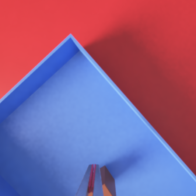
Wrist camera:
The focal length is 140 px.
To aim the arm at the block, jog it 1.2 cm right and 3.5 cm down.
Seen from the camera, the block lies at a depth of 16.1 cm.
